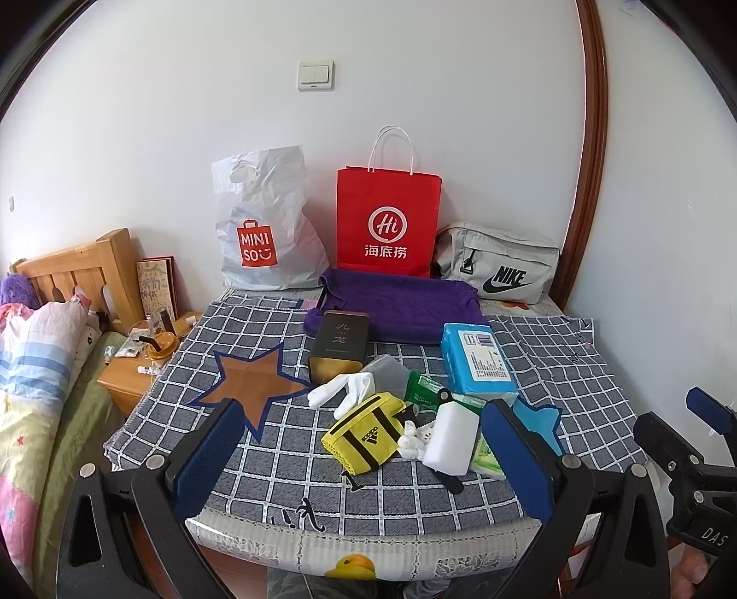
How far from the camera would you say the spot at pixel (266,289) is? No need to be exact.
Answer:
I'd estimate 0.63 metres.
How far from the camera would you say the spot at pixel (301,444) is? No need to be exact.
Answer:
I'd estimate 0.33 metres.
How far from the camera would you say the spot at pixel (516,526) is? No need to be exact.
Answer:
I'd estimate 0.24 metres.
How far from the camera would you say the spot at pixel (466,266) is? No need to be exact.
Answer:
I'd estimate 0.65 metres.
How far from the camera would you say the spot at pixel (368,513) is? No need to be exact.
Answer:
I'd estimate 0.26 metres.
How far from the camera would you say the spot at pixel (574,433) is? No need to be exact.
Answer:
I'd estimate 0.34 metres.
